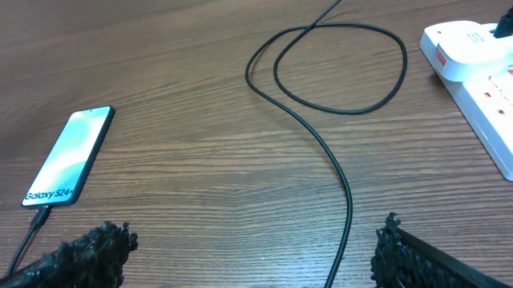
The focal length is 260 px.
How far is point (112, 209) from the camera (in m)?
0.298
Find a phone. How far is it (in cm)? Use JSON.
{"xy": [56, 188], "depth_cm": 32.3}
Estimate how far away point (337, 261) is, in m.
0.217
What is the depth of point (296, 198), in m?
0.259
